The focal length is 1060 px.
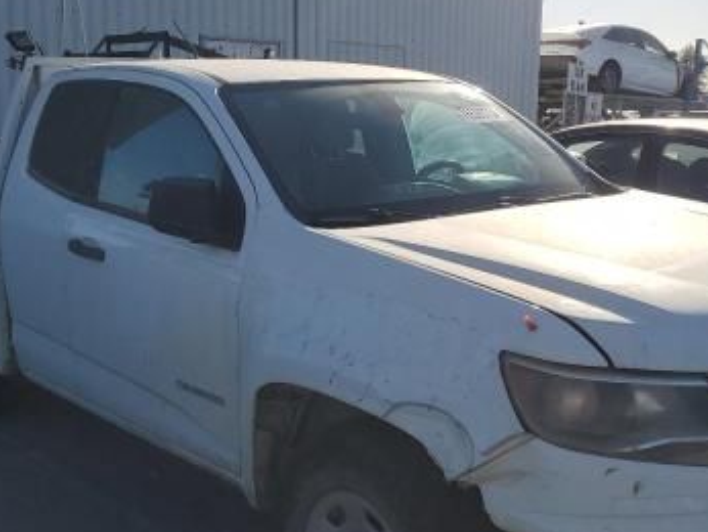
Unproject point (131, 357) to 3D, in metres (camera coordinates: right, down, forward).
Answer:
(-0.82, 0.34, 3.96)

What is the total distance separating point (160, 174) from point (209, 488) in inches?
62.4

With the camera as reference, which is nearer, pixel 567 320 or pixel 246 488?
pixel 567 320

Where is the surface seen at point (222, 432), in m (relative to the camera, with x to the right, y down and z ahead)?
(-0.44, 0.55, 3.53)

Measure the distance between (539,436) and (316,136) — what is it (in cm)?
165

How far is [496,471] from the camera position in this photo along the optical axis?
256 centimetres

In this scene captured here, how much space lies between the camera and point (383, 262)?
2.96m

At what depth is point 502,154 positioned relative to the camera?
13.8 feet

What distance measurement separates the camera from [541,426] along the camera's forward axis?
252 cm

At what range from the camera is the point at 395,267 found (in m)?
2.93

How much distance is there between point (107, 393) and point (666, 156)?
4.45 meters

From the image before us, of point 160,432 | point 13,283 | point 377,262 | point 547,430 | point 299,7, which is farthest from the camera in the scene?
point 299,7

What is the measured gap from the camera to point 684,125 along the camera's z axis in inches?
283

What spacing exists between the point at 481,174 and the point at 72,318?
1729mm

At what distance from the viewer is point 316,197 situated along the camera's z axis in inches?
137

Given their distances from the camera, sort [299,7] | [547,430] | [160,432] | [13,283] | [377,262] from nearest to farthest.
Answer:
[547,430] → [377,262] → [160,432] → [13,283] → [299,7]

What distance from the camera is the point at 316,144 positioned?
3.76 meters

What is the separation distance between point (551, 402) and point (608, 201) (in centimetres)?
167

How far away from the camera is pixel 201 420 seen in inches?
143

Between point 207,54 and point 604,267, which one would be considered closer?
point 604,267

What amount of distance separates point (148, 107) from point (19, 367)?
148 centimetres

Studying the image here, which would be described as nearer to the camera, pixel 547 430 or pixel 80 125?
pixel 547 430

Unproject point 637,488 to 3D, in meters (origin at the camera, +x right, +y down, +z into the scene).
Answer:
(0.67, 0.52, 2.46)
